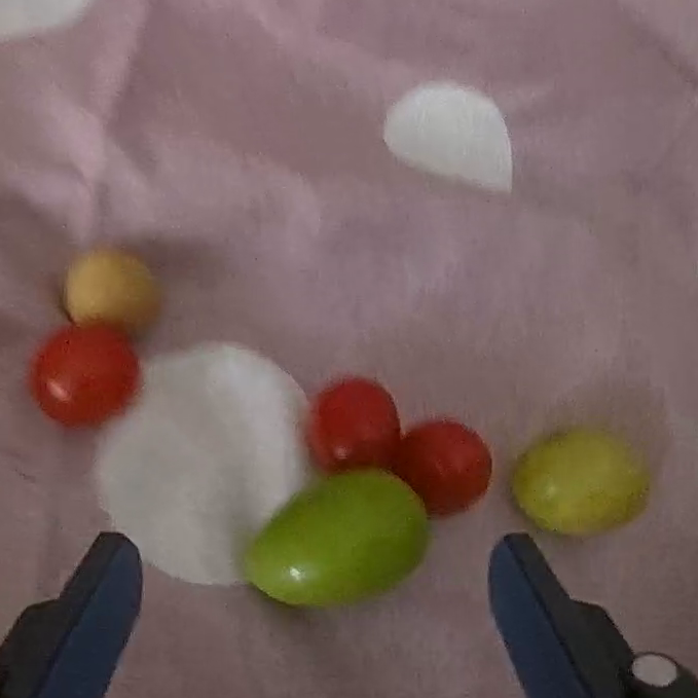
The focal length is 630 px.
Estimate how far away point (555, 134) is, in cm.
26.7
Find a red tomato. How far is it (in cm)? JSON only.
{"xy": [85, 372], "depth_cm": 14.9}
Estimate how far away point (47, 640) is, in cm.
7.8
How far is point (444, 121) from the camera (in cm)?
25.4
